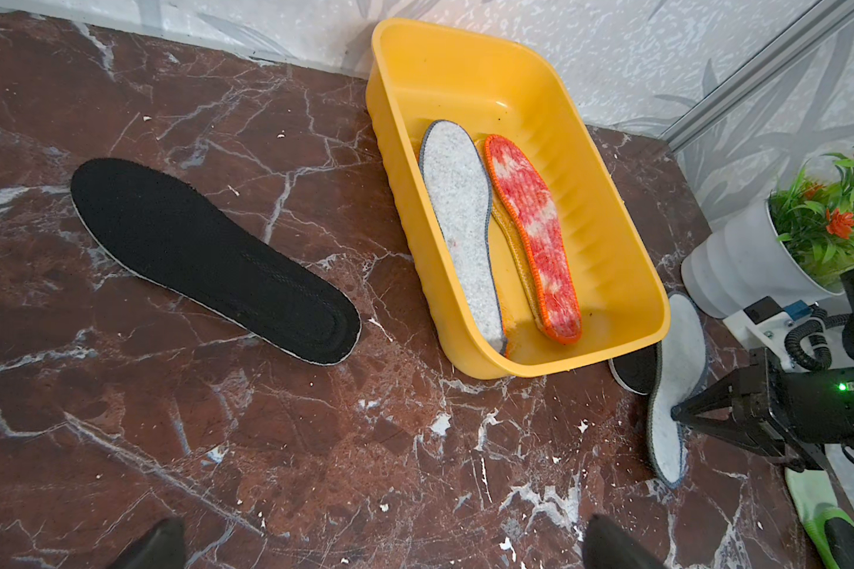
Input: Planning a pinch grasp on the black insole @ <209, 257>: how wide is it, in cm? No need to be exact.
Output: 7 cm wide.
